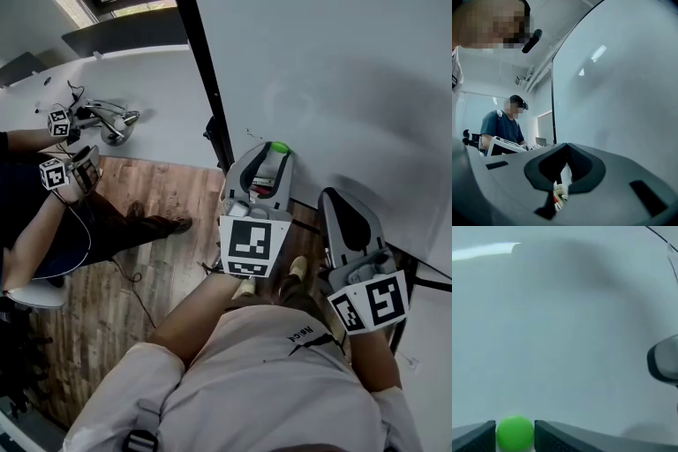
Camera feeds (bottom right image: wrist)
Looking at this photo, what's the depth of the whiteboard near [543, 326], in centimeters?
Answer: 13.9 cm
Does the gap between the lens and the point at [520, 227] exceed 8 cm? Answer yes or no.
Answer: yes
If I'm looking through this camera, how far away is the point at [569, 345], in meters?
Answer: 0.145 m
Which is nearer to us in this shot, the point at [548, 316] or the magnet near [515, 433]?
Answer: the magnet near [515, 433]
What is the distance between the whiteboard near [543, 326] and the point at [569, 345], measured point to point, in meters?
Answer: 0.032 m
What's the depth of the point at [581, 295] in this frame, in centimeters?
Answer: 17.3 cm
